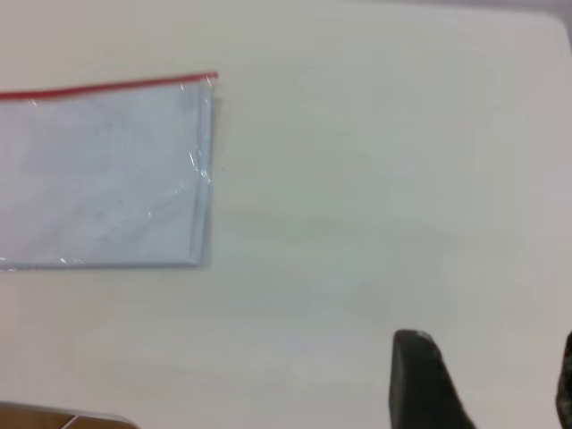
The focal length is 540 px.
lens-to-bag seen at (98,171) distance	546 mm
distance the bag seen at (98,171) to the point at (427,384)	501 mm
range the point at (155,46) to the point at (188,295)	322 mm
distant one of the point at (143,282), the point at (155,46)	The point at (155,46)
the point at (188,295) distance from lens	475 mm
